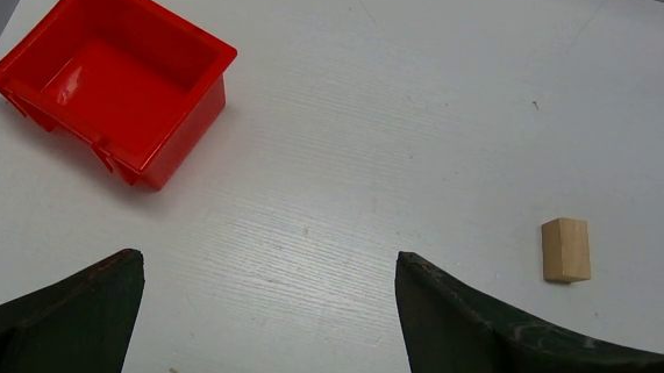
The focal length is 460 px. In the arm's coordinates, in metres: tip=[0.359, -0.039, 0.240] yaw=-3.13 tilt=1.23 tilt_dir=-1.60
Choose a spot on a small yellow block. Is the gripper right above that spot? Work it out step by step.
Small yellow block: pixel (566, 264)
Spot straight below the gripper: (246, 325)
Offset right in the image ≈ 0.258 m
Offset up in the image ≈ 0.048 m
Image right, in the arm's axes = (cos(yaw), sin(yaw)) = (cos(-3.13), sin(-3.13)) = (-1.000, -0.012)
Image up, in the arm's axes = (-sin(yaw), cos(yaw)) = (0.012, -1.000)
Move = offset right * image right + offset up * image up = 0.258 * (-1.000, -0.012) + 0.048 * (0.012, -1.000) = (-0.257, -0.051) m
New position = tip + move = (0.359, -0.039) + (-0.257, -0.051) = (0.102, -0.090) m
Length of the move = sqrt((-0.257)^2 + (-0.051)^2) = 0.262 m
Lined up (within 0.02 m)? 0.262 >= 0.02, so no
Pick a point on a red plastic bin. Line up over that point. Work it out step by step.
Red plastic bin: pixel (112, 69)
Spot straight below the gripper: (246, 325)
Offset right in the image ≈ -0.130 m
Offset up in the image ≈ 0.226 m
Image right, in the arm's axes = (cos(yaw), sin(yaw)) = (cos(-3.13), sin(-3.13)) = (-1.000, -0.012)
Image up, in the arm's axes = (-sin(yaw), cos(yaw)) = (0.012, -1.000)
Move = offset right * image right + offset up * image up = -0.130 * (-1.000, -0.012) + 0.226 * (0.012, -1.000) = (0.133, -0.224) m
New position = tip + move = (0.359, -0.039) + (0.133, -0.224) = (0.492, -0.263) m
Length of the move = sqrt(0.133^2 + (-0.224)^2) = 0.261 m
Lined up to begin with (within 0.02 m)? 0.261 >= 0.02, so no
